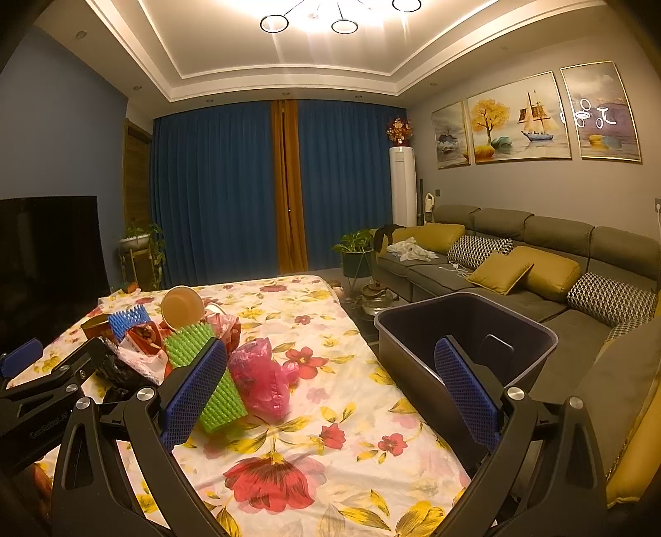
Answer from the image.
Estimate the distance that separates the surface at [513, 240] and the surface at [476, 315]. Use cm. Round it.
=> 190 centimetres.
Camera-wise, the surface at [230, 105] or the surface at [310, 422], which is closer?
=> The surface at [310, 422].
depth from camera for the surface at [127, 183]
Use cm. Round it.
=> 203 centimetres.
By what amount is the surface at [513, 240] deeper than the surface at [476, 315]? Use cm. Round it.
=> 134 centimetres.
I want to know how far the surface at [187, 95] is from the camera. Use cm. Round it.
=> 215 centimetres.
